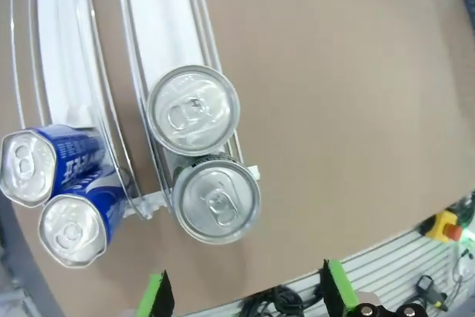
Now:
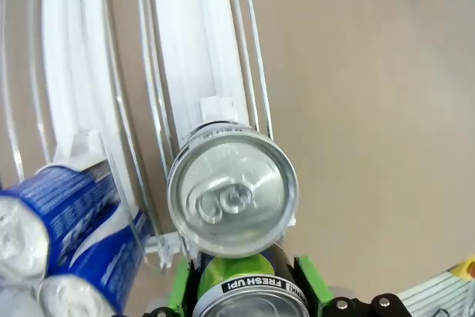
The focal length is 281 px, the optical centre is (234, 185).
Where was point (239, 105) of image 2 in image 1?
hidden
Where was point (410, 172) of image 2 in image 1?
[361, 128]
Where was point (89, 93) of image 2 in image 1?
[79, 77]
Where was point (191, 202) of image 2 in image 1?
[163, 115]
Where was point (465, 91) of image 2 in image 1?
[407, 56]
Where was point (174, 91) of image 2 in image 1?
[149, 70]
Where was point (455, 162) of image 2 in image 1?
[405, 119]
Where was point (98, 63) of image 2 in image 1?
[86, 51]
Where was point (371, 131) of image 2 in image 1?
[319, 93]
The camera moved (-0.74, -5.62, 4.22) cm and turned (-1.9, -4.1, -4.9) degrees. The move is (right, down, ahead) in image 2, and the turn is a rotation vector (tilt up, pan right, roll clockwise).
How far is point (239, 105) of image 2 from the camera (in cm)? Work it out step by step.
In image 1: hidden, so can't triangulate
Depth by eye ≈ 24.1 cm
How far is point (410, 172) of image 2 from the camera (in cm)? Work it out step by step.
In image 1: (361, 128)
Lens distortion: too large to triangulate
Depth by eye ≈ 28.7 cm
